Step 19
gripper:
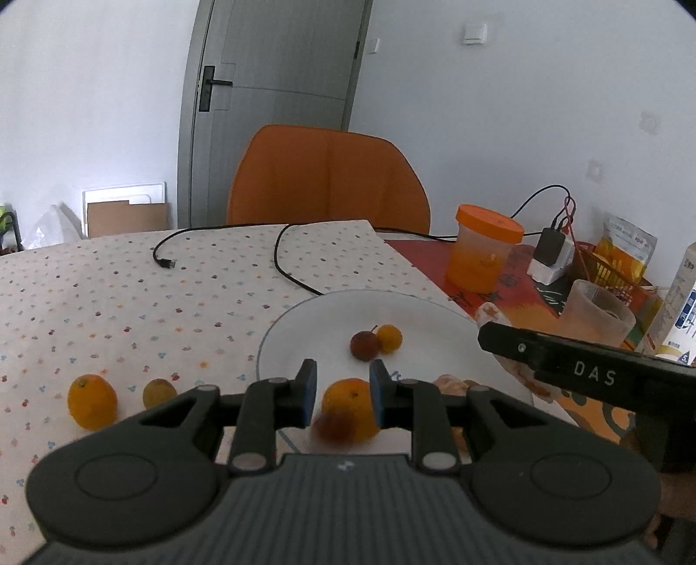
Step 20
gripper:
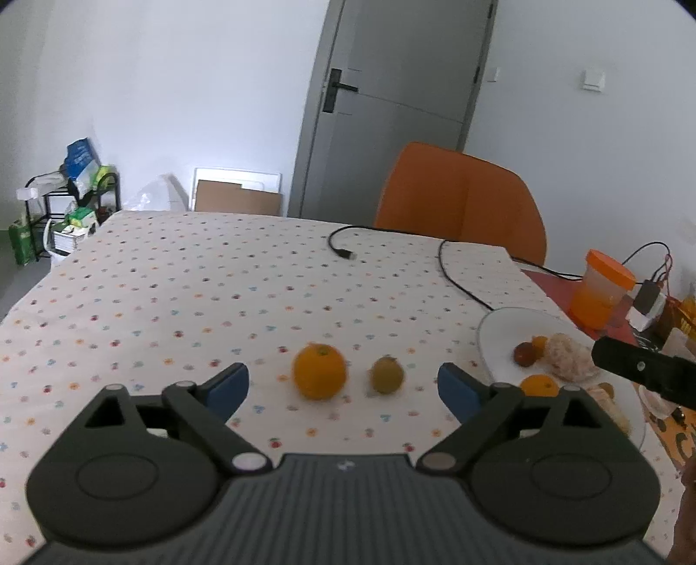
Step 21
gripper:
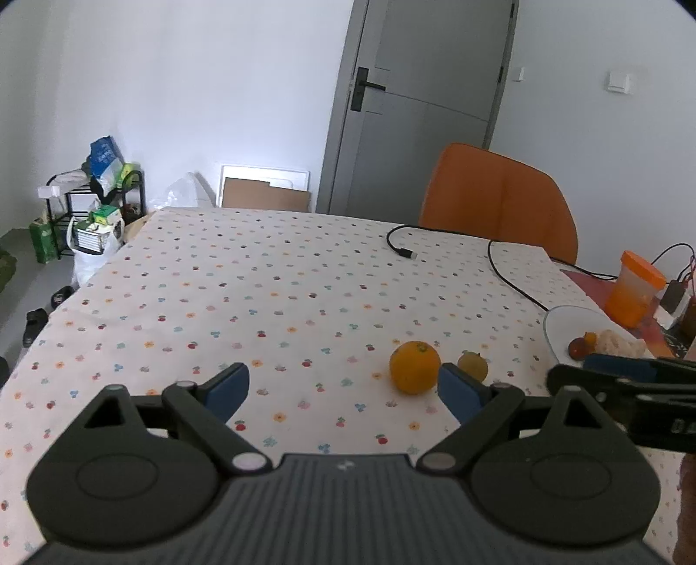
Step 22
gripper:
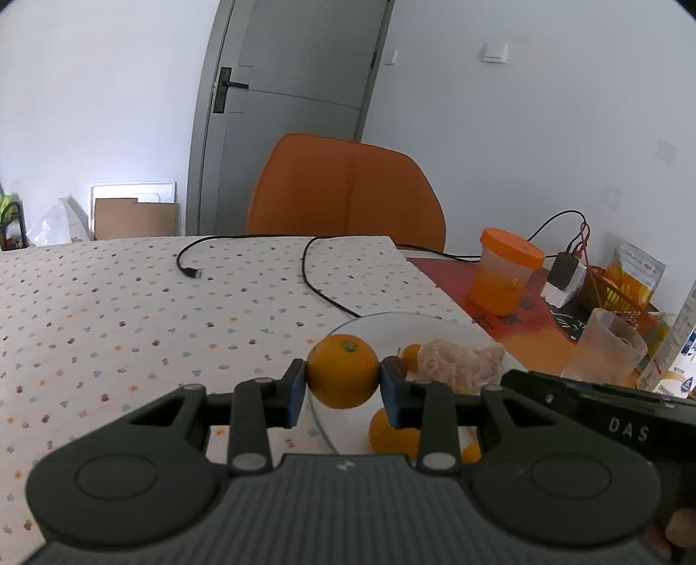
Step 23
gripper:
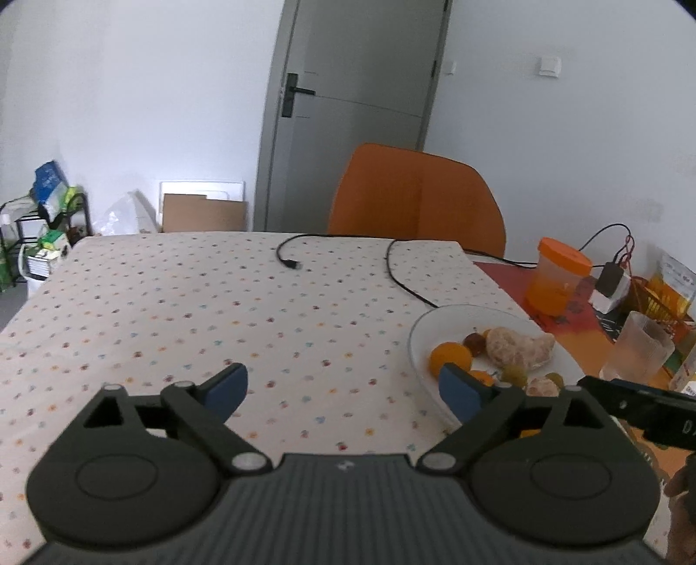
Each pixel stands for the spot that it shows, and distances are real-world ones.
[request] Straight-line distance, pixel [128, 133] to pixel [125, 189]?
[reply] 0.310 metres
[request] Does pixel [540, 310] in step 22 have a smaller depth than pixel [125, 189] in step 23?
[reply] Yes
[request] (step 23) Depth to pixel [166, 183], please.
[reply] 1.438 metres
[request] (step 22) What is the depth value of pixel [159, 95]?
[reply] 1.120 metres
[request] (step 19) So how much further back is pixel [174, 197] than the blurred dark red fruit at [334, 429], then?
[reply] 1.252 metres
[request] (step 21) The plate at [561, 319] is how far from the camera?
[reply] 0.302 metres
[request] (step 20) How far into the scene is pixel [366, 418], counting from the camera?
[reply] 0.217 metres
